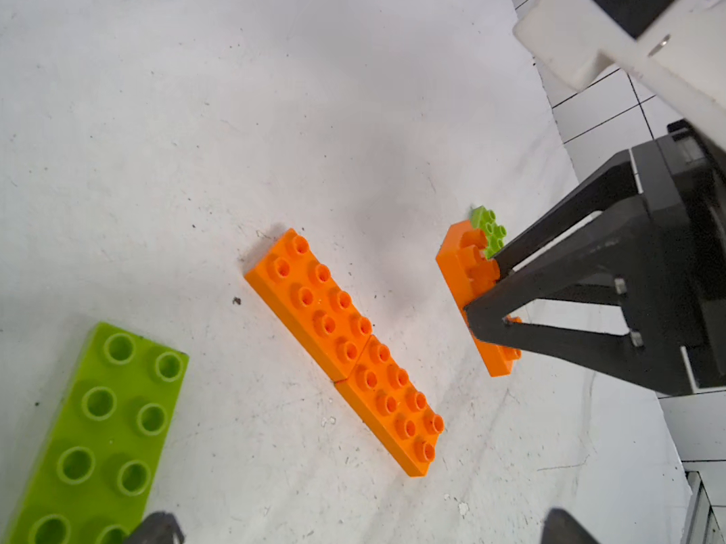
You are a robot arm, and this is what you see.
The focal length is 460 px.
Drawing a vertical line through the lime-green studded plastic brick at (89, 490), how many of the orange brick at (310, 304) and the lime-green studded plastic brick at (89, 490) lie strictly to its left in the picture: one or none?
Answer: None.
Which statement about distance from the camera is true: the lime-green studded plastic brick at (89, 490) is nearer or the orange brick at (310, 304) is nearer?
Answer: The lime-green studded plastic brick is nearer.
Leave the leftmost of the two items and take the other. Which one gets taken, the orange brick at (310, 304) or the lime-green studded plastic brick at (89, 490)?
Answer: The orange brick.
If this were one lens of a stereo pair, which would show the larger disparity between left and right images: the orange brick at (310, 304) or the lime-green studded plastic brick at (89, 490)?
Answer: The lime-green studded plastic brick.
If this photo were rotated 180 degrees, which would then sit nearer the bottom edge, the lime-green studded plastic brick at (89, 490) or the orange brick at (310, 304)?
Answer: The orange brick.
